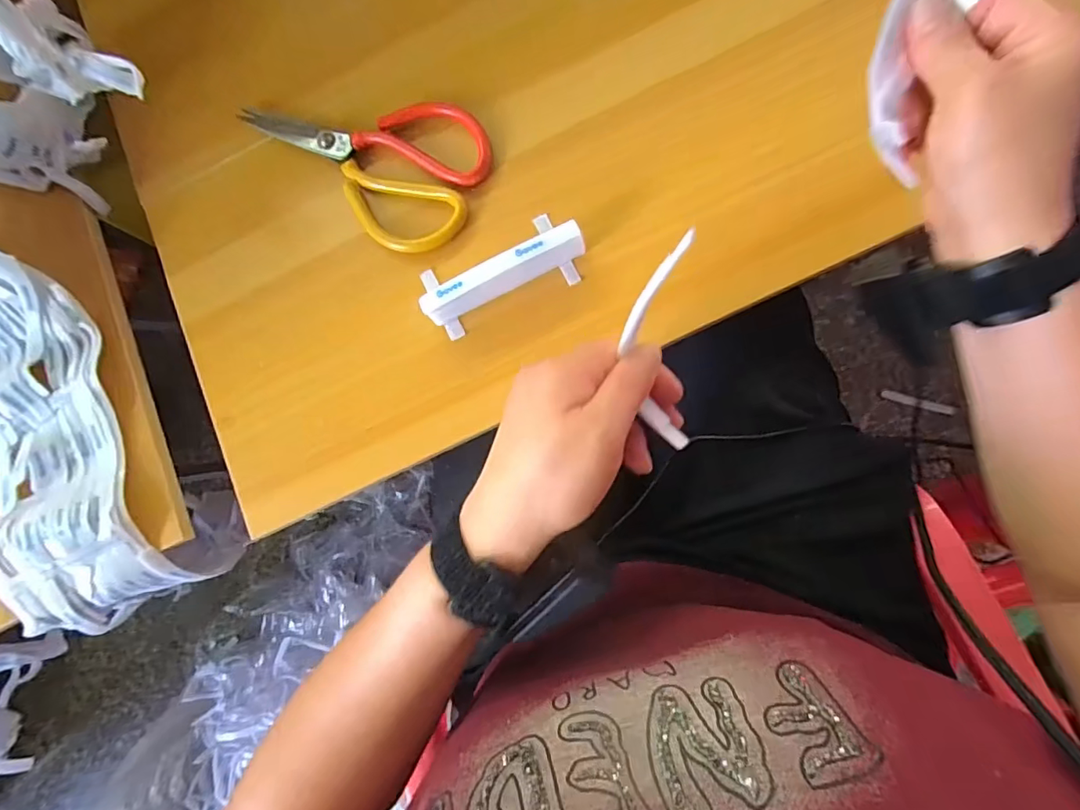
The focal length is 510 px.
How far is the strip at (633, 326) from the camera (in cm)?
24.9
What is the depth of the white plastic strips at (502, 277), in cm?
36.3
